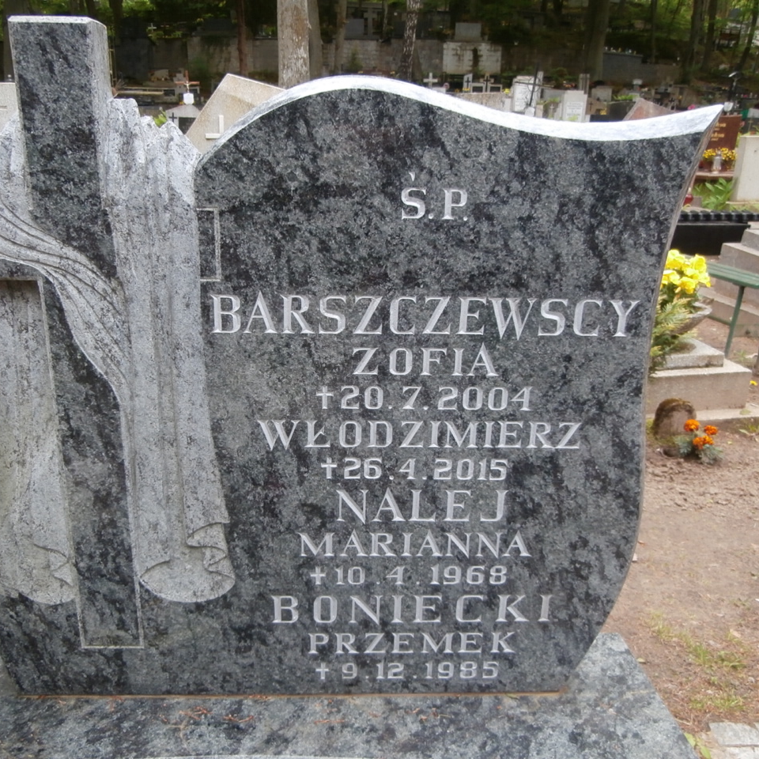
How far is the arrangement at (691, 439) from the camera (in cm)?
260.0
